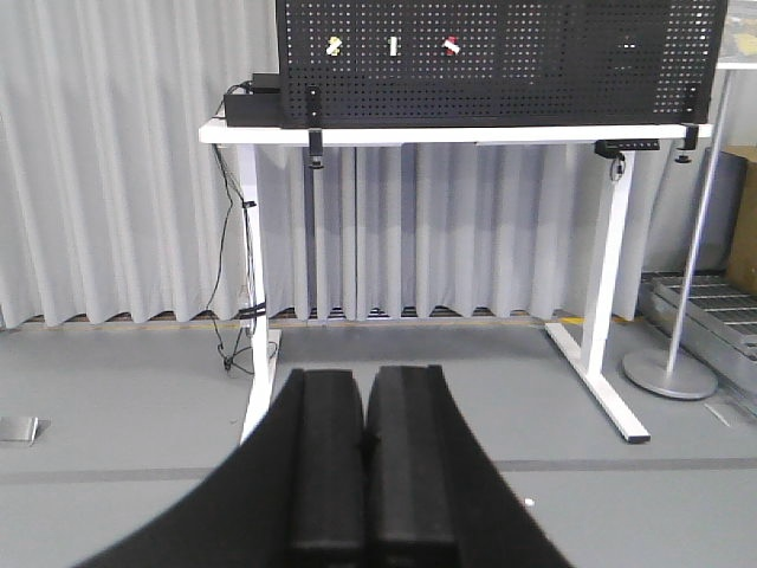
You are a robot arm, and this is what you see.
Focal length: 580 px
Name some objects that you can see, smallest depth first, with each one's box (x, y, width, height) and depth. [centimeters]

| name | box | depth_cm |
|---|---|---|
| black pegboard | [277, 0, 450, 128] | 126.9 |
| black cable | [609, 153, 17, 29] | 159.8 |
| white metal stand | [237, 144, 43, 300] | 175.6 |
| gray metal plate | [622, 349, 96, 51] | 184.3 |
| white metal stand | [545, 151, 106, 292] | 186.4 |
| gray curtain | [0, 0, 700, 327] | 204.9 |
| black cable | [205, 144, 49, 231] | 204.9 |
| cardboard box | [726, 147, 31, 148] | 207.2 |

